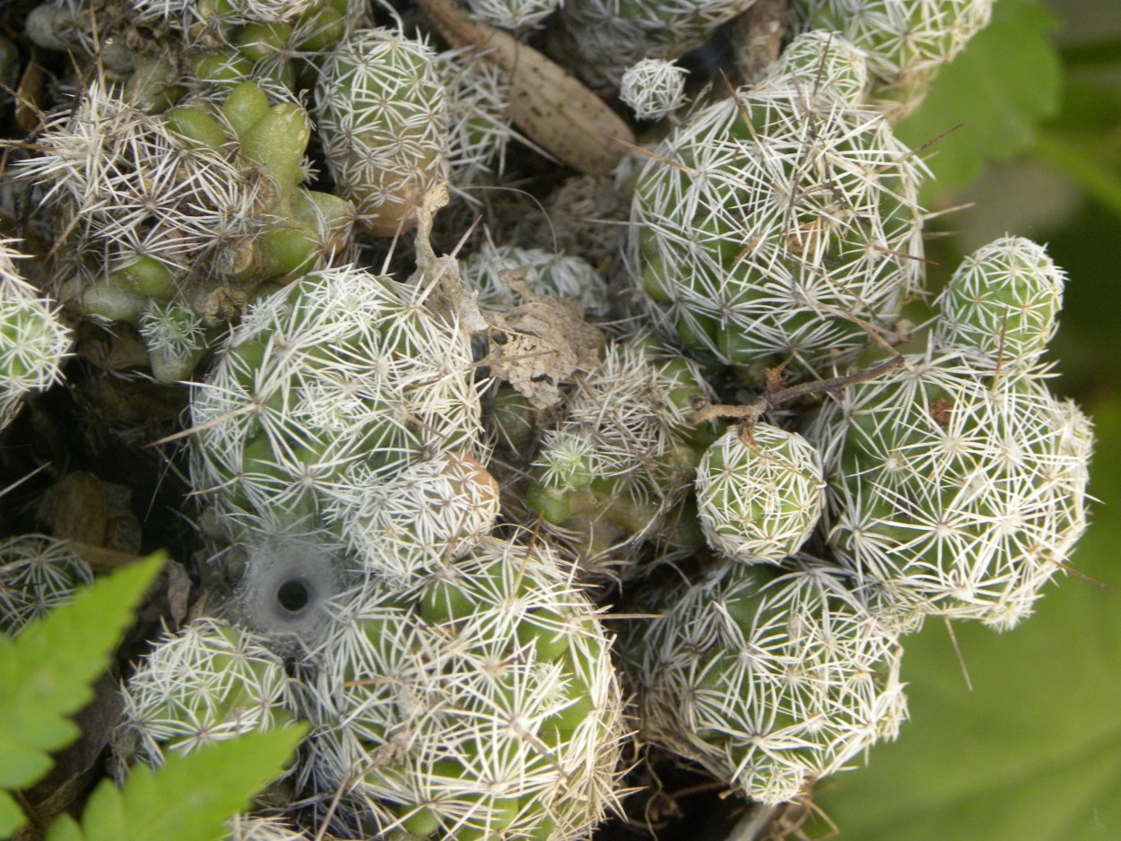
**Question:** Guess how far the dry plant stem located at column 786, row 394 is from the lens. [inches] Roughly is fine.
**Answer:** 7 in

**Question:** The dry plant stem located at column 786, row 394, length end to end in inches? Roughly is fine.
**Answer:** 1 in

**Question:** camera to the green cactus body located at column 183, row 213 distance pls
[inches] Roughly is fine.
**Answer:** 6 in

